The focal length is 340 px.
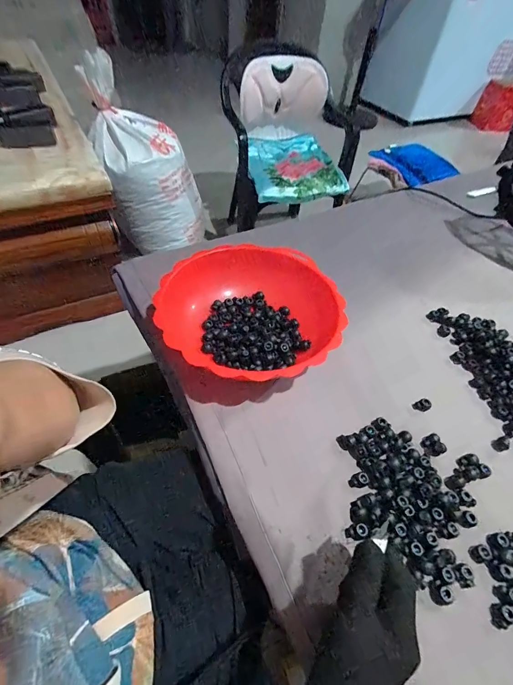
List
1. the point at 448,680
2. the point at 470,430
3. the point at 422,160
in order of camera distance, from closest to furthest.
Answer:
the point at 448,680 → the point at 470,430 → the point at 422,160

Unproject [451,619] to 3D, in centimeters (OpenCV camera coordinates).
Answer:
(17.8, 25.2, 31.2)

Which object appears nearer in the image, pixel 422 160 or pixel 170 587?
pixel 170 587

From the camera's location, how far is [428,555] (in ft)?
1.079

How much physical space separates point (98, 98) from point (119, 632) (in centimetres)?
129.6

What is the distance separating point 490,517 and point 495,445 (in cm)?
9.6

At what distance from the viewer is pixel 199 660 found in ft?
1.023

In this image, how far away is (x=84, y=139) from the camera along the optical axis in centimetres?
102.3

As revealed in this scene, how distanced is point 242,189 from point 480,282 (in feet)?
3.530

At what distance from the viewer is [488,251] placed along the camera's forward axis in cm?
74.0

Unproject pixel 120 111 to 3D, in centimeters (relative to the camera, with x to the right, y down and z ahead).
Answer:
(-45.2, -76.8, 114.1)

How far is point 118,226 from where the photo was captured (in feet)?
3.355

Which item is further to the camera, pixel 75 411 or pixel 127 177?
pixel 127 177

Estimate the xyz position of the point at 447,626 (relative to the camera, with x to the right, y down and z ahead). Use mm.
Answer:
(172, 256, 308)

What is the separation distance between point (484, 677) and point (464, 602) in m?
0.050

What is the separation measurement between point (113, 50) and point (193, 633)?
1.429m

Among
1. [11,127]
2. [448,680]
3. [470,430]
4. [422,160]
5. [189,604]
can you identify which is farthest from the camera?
[422,160]

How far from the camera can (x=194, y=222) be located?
131.9 cm

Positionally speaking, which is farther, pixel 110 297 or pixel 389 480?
pixel 110 297

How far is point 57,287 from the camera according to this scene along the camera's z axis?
1.113 m

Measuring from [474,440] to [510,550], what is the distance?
12.1 centimetres

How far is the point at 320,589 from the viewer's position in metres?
0.315

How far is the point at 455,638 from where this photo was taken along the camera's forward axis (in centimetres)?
30.3
